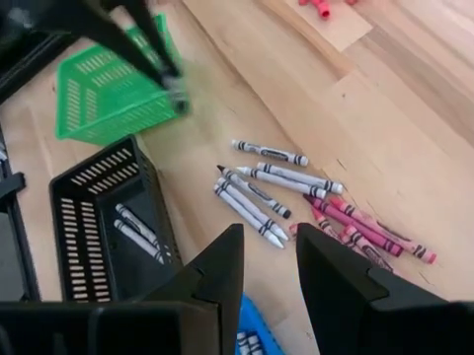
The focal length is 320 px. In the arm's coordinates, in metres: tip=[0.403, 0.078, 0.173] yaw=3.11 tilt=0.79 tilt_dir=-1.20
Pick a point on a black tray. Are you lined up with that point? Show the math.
Black tray: pixel (112, 217)
Where the gripper would land if lowered vertically: (333, 271)
Gap right in the picture ~ -0.235 m
Gap up in the picture ~ 0.065 m
Picture right, in the arm's axes = (cos(yaw), sin(yaw)) = (cos(3.11), sin(3.11)) = (-1.000, 0.032)
Picture up, in the arm's axes = (-sin(yaw), cos(yaw)) = (-0.032, -1.000)
Move = gap right * picture right + gap up * picture up = -0.235 * (-1.000, 0.032) + 0.065 * (-0.032, -1.000) = (0.233, -0.073) m
New position = tip + move = (0.403, 0.078) + (0.233, -0.073) = (0.636, 0.005) m
Distance to move = sqrt(0.233**2 + (-0.073)**2) = 0.244 m
Lined up (within 0.02 m)? 0.244 >= 0.02, so no
